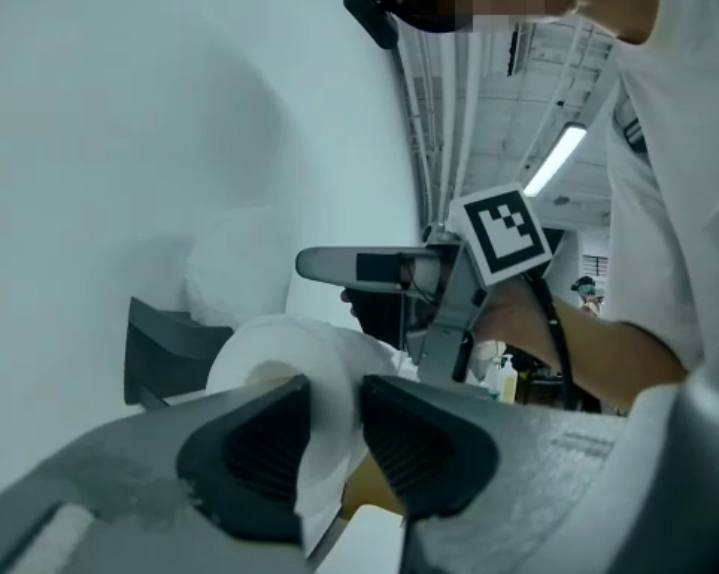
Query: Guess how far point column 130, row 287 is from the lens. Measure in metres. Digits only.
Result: 0.128
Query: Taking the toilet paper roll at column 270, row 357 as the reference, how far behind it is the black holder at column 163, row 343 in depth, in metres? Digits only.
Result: 0.023
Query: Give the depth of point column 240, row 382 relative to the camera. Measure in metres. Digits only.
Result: 0.084
